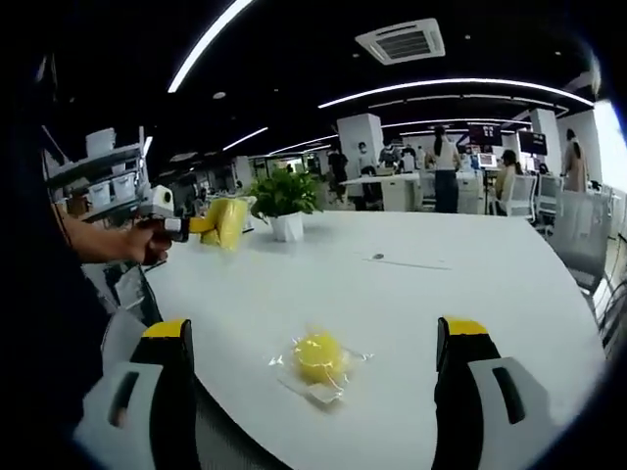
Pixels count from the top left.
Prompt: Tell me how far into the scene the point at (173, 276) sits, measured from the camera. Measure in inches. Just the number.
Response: 29

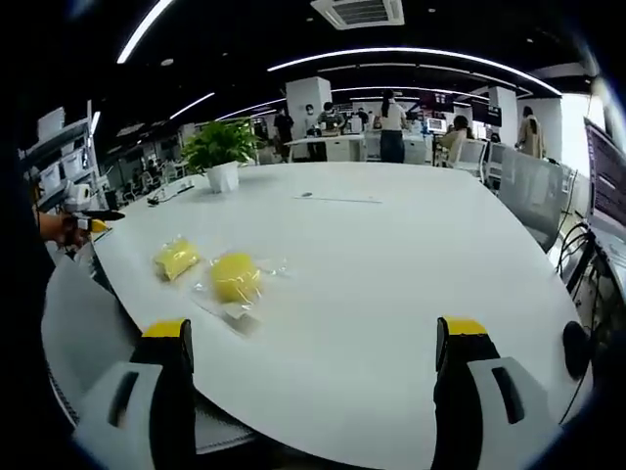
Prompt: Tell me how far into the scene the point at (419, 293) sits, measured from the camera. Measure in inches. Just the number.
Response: 10

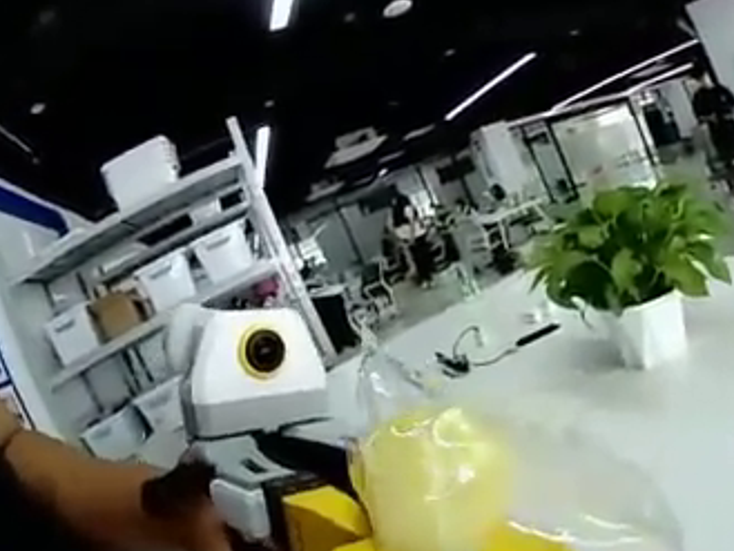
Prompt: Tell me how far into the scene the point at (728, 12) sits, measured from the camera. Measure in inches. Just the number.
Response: 125

